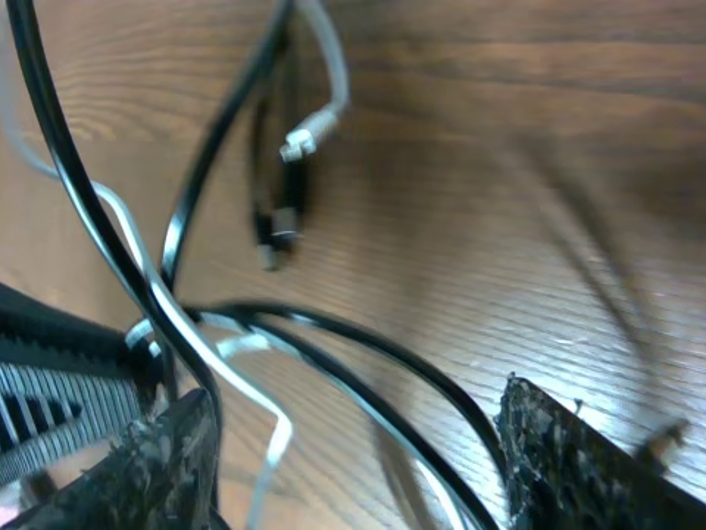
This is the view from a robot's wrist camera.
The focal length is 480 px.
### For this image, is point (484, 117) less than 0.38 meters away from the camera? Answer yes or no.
Yes

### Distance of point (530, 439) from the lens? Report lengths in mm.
87 millimeters

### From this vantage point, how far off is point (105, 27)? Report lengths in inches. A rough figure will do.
17 inches

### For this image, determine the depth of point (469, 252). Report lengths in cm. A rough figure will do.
18 centimeters

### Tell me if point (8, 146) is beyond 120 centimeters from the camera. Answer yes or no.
No

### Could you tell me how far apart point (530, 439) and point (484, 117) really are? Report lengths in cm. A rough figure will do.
13 centimeters

